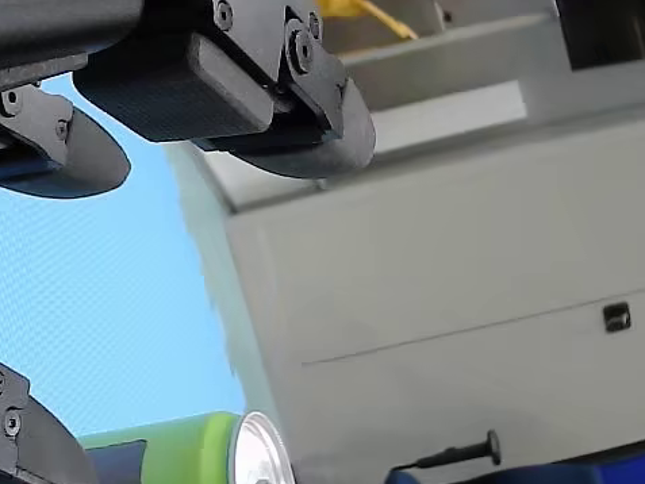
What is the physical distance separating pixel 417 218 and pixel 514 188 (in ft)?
0.965

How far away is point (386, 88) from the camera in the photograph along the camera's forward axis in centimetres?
273.5

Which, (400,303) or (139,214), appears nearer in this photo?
(139,214)

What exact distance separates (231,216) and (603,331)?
3.745 ft

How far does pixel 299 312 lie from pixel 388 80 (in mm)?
756

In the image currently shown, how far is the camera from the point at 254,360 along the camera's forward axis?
8.830 feet

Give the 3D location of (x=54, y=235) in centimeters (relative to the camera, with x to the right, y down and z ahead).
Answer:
(-14.1, -0.4, 46.6)

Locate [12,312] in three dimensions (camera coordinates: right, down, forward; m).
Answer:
(-0.143, 0.032, 0.403)

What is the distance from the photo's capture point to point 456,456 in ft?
7.689

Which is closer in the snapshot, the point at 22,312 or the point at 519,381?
the point at 22,312

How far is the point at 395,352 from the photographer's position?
2.627 m

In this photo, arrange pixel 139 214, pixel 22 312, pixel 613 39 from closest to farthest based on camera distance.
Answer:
1. pixel 22 312
2. pixel 139 214
3. pixel 613 39

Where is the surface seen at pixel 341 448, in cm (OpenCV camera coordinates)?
(6.3, 62.5, 272.3)

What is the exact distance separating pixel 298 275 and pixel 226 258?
21.2 centimetres

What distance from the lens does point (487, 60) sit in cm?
266.5

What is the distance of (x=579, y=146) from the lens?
2396 millimetres

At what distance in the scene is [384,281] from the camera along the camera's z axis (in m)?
2.593

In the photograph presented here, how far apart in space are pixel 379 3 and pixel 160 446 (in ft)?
7.829

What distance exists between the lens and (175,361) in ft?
1.923

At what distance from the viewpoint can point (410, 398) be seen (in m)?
2.644

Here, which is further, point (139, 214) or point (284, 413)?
point (284, 413)

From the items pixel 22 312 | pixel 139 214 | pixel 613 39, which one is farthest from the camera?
pixel 613 39

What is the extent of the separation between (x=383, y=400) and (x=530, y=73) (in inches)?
42.88
